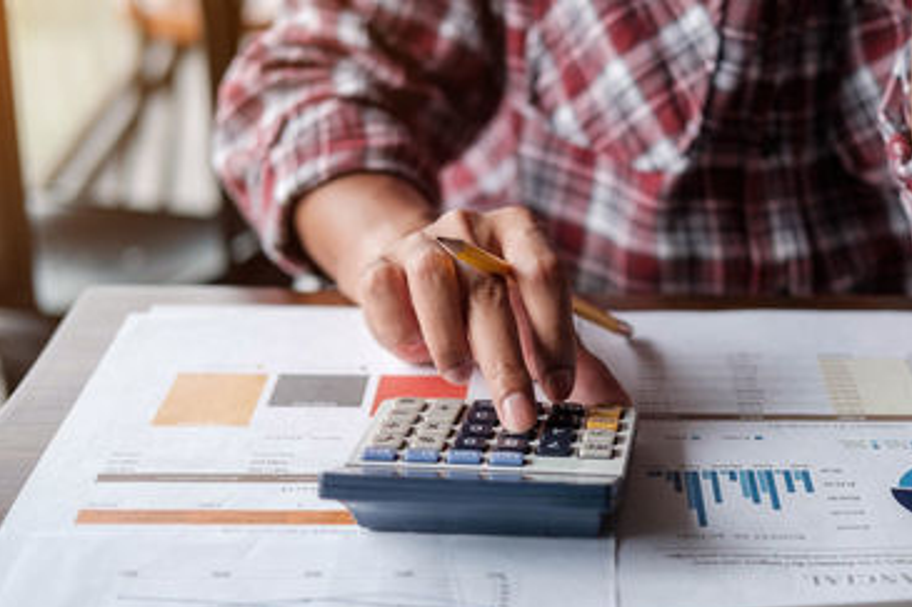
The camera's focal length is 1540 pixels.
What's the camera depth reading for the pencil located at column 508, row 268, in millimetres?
About 823 mm

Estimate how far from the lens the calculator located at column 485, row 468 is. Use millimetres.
About 725 mm

